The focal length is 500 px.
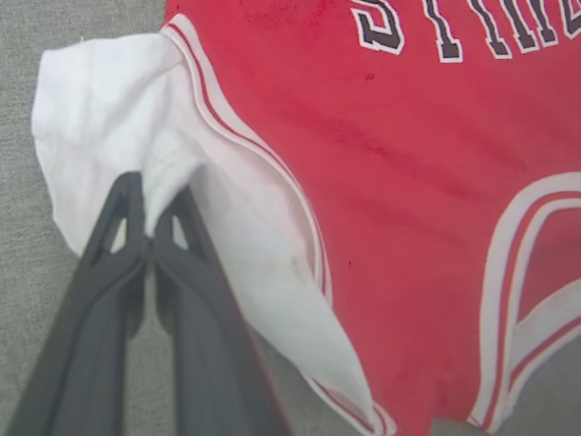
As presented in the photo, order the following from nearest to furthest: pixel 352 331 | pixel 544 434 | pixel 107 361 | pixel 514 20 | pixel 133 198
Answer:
1. pixel 107 361
2. pixel 133 198
3. pixel 352 331
4. pixel 544 434
5. pixel 514 20

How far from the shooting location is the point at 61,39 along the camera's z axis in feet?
0.58

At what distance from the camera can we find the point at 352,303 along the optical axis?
0.20 metres

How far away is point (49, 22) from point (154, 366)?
138 mm

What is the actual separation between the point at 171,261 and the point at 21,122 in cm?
12.4

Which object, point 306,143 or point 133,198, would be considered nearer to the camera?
point 133,198

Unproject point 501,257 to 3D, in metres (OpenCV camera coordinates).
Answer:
(0.083, 0.015, 0.228)

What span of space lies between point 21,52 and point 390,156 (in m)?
0.16

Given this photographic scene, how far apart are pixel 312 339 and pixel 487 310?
0.318 feet

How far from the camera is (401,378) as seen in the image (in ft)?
0.66

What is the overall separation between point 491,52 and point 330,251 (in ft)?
0.45

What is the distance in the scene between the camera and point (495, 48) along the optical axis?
260mm

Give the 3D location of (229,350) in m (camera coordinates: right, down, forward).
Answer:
(-0.008, 0.017, 0.068)

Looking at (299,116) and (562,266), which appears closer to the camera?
(299,116)

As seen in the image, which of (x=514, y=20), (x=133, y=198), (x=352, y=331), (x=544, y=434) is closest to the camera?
(x=133, y=198)

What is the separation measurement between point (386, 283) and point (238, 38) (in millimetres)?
114

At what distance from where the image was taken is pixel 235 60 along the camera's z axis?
0.20 metres

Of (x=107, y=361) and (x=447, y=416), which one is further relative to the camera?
(x=447, y=416)

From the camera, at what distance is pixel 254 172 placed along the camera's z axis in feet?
0.61

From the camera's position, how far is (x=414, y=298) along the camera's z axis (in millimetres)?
210

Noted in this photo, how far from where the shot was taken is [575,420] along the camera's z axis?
242 millimetres

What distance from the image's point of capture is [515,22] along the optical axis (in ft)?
0.89

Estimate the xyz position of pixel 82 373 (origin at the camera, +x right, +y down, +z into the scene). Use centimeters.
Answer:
(-2.6, 2.0, 6.1)
